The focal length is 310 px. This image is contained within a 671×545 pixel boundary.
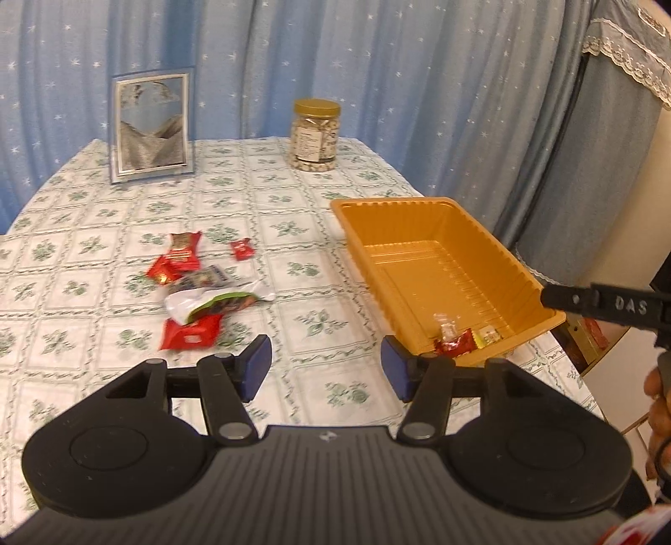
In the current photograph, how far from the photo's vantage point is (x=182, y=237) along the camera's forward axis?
36.2cm

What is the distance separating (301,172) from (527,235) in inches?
43.35

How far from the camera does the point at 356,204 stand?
1.360 feet

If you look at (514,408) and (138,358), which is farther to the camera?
(138,358)

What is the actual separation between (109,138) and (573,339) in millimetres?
1778

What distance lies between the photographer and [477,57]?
2.608ft

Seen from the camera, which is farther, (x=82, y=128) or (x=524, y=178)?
(x=524, y=178)

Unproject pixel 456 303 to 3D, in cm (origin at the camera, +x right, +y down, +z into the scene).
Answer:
(16.5, 4.9, 37.9)

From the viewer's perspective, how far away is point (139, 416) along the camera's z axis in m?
0.058

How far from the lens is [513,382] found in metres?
0.079

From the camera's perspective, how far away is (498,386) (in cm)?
7.5

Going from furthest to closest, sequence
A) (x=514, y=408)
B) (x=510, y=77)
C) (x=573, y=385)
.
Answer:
(x=510, y=77) → (x=573, y=385) → (x=514, y=408)

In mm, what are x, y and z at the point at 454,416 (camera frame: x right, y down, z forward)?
(120, 143, 254)

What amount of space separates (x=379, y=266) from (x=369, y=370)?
165 millimetres

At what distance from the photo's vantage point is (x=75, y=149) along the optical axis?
62.5cm

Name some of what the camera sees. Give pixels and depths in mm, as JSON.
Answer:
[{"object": "counter", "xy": [294, 210], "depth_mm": 487}, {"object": "loose snacks", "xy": [198, 294], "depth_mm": 294}]

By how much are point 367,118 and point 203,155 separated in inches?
21.13

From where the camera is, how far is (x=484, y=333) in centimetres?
32.4
